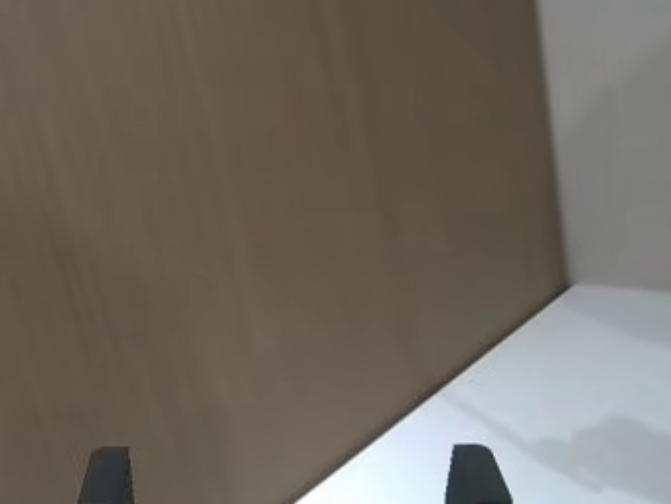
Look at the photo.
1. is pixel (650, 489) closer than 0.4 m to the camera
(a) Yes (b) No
(b)
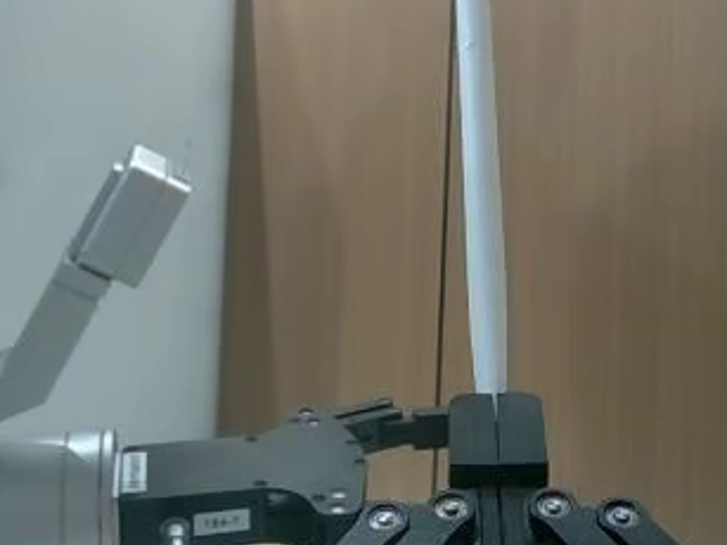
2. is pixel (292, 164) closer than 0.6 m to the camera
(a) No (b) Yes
(a)
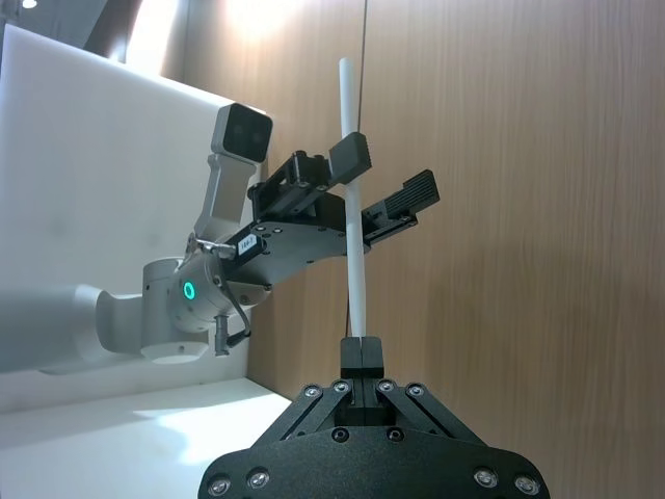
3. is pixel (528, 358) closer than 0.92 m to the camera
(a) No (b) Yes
(b)
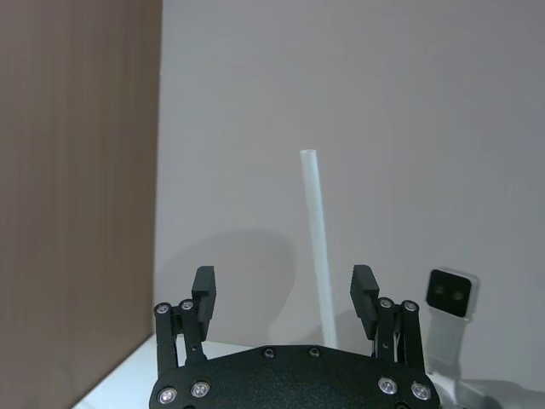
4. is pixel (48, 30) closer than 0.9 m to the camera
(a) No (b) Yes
(b)
